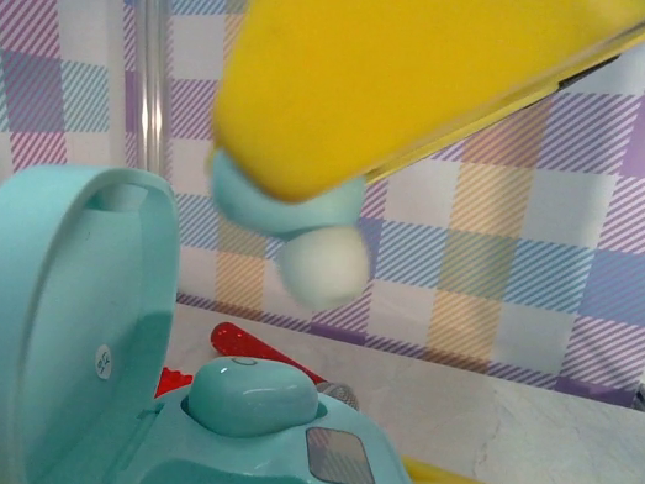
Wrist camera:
Operator: How long is the earbud located at (242,398) at its longest point?
Robot: about 0.9 in
Operator: Which one is farther, camera-wise: the earbud located at (242,398) or the lid located at (53,222)?
Robot: the earbud
